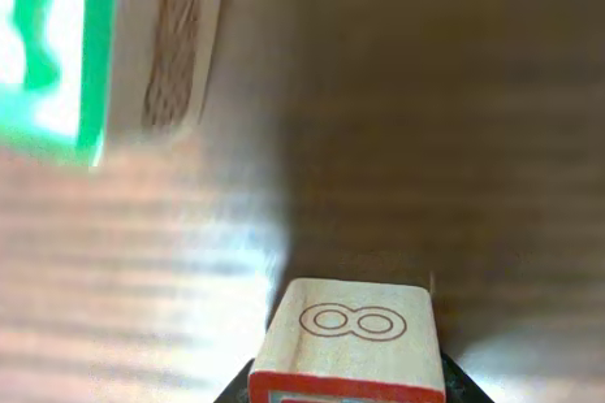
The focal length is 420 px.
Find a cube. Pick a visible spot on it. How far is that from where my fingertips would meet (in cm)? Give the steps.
Where the fingertips would meet: at (333, 386), depth: about 9.5 cm
Cube: at (345, 377), depth: about 6.5 cm
Ahead = object depth - fingertip depth = 6.5 - 9.5 = -3.0 cm
Right of the fingertips: about 0.2 cm
Down from the fingertips: about -1.2 cm
Total distance = sqrt(ahead^2 + right^2 + down^2) = sqrt((-3.0)^2 + 0.2^2 + (-1.2)^2) = 3.2 cm
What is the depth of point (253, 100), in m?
0.078
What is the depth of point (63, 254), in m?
0.097
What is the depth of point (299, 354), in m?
0.070
